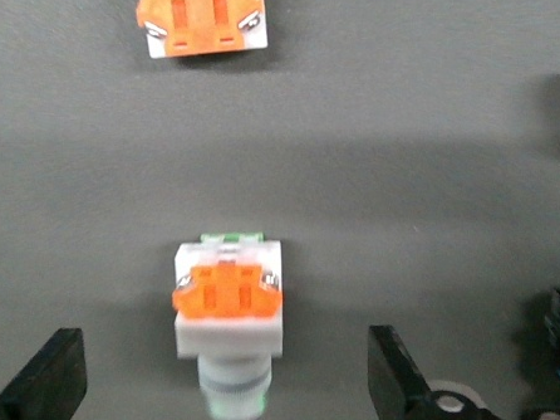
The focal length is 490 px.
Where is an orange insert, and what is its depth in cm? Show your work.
Position in the image: (197, 18)
Endpoints: (139, 25), (263, 11)
Size in the image = √((263 − 139)² + (25 − 11)²) = 125 px
True size ≈ 3.7 cm
Depth = focal length × true size ÷ size in the image = 490 × 3.7 ÷ 125 = 14.5 cm
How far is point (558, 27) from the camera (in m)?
0.168
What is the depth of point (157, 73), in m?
0.175
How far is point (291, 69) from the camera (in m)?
0.173
